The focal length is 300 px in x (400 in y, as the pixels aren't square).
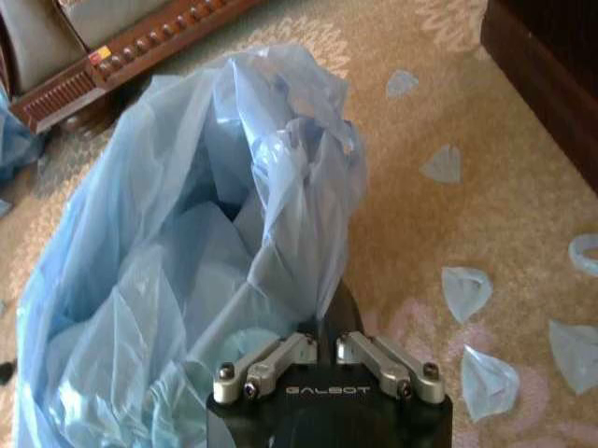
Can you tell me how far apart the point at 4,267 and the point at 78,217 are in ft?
2.613

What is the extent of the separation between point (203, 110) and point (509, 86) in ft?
1.651

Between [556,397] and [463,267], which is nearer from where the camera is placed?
[556,397]

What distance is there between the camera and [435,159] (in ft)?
1.601

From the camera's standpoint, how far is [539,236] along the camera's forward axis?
15.28 inches

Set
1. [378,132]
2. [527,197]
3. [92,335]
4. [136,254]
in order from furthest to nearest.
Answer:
[378,132] > [527,197] > [136,254] > [92,335]

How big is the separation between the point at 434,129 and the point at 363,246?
203mm

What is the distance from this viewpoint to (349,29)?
2.373ft

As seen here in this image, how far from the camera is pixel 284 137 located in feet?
0.737

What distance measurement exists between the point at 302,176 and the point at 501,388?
0.981ft

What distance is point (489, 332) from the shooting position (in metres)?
0.362

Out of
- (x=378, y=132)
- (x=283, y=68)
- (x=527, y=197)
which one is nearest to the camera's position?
(x=283, y=68)

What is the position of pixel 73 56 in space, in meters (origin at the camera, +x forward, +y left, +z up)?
(0.784, 0.594, 0.337)

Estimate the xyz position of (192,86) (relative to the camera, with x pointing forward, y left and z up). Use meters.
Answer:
(0.267, 0.096, 0.094)

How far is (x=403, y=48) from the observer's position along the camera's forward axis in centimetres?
63.0

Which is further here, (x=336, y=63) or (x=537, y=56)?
(x=336, y=63)

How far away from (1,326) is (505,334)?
0.966m

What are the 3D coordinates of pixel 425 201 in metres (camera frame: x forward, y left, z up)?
(0.463, -0.189, 0.032)

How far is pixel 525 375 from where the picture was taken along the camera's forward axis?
1.095 ft

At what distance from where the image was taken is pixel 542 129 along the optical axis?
1.474 ft

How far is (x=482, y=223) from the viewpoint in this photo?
1.377ft

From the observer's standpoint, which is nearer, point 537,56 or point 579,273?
point 579,273

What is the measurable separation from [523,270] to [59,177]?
1138 millimetres
